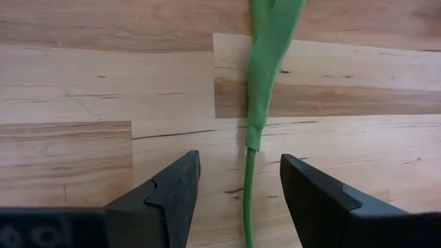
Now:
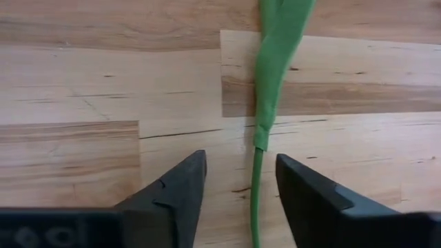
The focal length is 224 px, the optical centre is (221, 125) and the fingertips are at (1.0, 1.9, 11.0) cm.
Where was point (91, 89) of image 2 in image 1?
[84, 89]
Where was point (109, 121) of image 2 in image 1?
[102, 121]
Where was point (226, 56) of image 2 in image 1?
[218, 59]
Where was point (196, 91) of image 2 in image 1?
[189, 92]
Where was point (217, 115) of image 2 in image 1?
[210, 116]
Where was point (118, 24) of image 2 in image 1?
[111, 25]
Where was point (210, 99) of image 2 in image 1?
[203, 100]
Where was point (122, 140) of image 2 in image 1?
[114, 140]
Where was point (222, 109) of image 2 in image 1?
[215, 110]
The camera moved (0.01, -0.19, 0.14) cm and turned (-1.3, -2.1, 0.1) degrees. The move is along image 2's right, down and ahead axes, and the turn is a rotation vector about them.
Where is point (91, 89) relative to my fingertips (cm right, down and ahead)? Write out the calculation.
Match in image 1: (84, 89)
Lens distortion: small
With the camera's turn undone = (84, 89) rotated by (1.3, 2.1, -0.1) degrees = (94, 85)
Parallax in y = 85 - 89 = -4 px, too small to triangulate
Depth: about 9.1 cm
Right of the camera = (x - centre x) * depth / focal length = (91 - 221) * 9.1 / 224 = -5.3 cm
Down from the camera = (y - centre y) * depth / focal length = (89 - 125) * 9.1 / 224 = -1.5 cm
From the fingertips = (right, down, depth) - fingertips = (-5.3, -1.5, 9.1) - (1.0, 1.9, 11.0) = (-6.3, -3.4, -1.9) cm
Would closing now pinch that exact spot? no
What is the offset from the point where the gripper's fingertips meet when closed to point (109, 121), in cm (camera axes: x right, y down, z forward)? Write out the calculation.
Match in image 1: (102, 121)
Lens distortion: small
With the camera's turn undone = (102, 121) rotated by (1.3, 2.1, -0.1) degrees = (112, 116)
Parallax in y = 116 - 121 = -5 px, too small to triangulate
Depth: about 9.2 cm
Right of the camera = (x - centre x) * depth / focal length = (109 - 221) * 9.2 / 224 = -4.6 cm
Down from the camera = (y - centre y) * depth / focal length = (121 - 125) * 9.2 / 224 = -0.2 cm
From the fingertips = (right, down, depth) - fingertips = (-4.6, -0.2, 9.2) - (1.0, 1.9, 11.0) = (-5.6, -2.1, -1.8) cm
Would closing now pinch that exact spot? no
